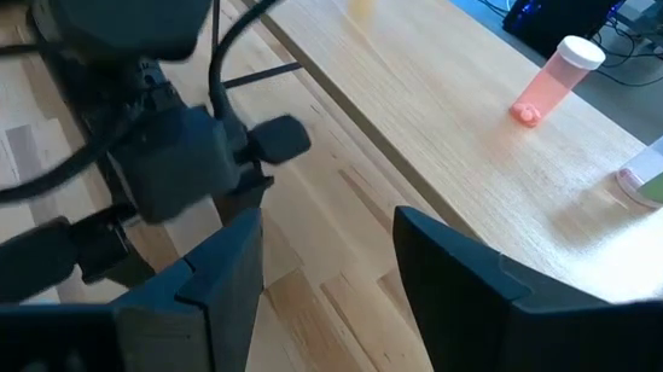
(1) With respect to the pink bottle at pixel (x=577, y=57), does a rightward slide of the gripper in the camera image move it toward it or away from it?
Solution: toward it
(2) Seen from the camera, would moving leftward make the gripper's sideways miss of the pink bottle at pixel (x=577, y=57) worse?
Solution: yes
